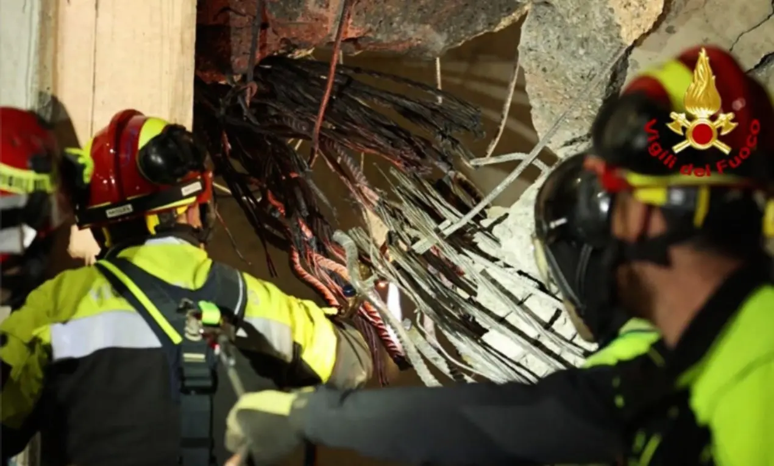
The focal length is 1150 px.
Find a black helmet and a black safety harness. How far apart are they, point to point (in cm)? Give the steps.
Black helmet: at (576, 246), depth ≈ 195.6 cm
Black safety harness: at (186, 348), depth ≈ 204.1 cm
Difference in the image plane ≈ 70.4 cm
Depth difference = 204.1 − 195.6 = 8.5 cm
Straight-line distance = √(difference in the image plane² + depth difference²) = √(70.4² + 8.5²) = 70.9 cm
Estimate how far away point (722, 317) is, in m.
1.737
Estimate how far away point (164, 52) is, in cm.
256.3
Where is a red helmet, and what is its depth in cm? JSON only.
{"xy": [140, 172], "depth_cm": 215.0}
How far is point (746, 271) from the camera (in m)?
1.763
